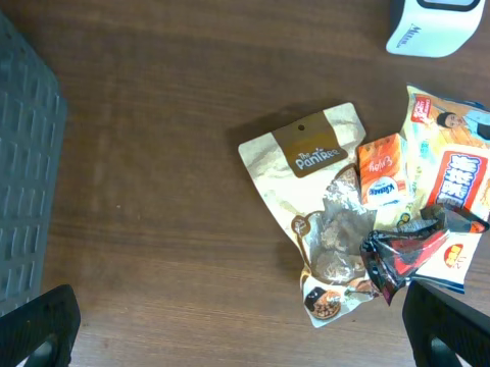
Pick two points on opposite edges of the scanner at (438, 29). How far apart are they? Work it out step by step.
Real size: about 9.3 cm
Opposite edges: (391, 29), (477, 29)
Apparent size = 477 - 391 = 86 px
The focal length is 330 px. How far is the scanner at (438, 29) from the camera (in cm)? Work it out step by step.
Distance from the camera = focal length * real size / apparent size = 330 * 9.3 / 86 = 35.7 cm
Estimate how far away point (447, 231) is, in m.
0.336
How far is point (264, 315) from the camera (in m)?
0.387
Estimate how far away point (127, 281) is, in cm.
38.4
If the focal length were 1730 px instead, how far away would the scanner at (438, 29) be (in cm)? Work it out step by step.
Distance from the camera = focal length * real size / apparent size = 1730 * 9.3 / 86 = 187.1 cm
